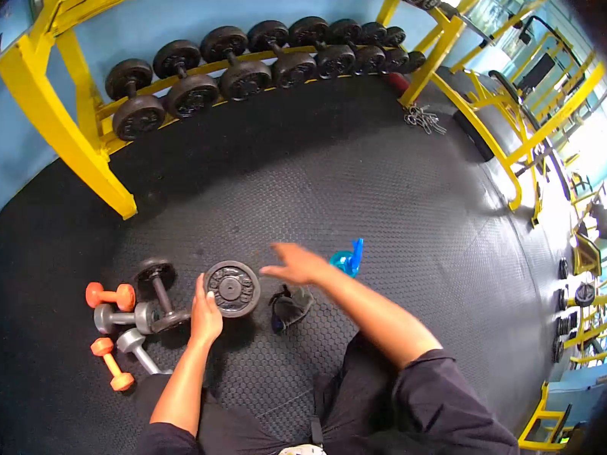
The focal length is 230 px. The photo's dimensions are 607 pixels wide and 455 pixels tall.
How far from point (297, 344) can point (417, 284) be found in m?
0.505

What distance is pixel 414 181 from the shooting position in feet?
3.207

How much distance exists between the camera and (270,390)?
0.587m

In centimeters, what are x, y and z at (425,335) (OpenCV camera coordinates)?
(20.0, 17.1, 31.2)

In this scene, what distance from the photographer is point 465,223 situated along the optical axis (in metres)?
1.005

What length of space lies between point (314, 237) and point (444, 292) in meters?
0.609

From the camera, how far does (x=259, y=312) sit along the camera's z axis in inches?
25.98

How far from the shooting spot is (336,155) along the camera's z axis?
3.034 ft

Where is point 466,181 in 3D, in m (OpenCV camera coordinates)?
(0.956, -0.266, 1.107)

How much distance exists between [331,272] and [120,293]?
0.584 m

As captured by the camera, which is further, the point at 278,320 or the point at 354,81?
the point at 354,81

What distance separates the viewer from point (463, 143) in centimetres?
124.8

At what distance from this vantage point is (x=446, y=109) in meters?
1.250

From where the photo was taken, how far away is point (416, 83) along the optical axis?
3.378 ft

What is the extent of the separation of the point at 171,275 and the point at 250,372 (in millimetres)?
380

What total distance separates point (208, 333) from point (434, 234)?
939 millimetres

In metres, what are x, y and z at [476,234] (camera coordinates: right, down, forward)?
(0.926, 0.034, 0.997)

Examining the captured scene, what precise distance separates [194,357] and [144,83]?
75.9cm

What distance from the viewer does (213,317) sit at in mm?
429
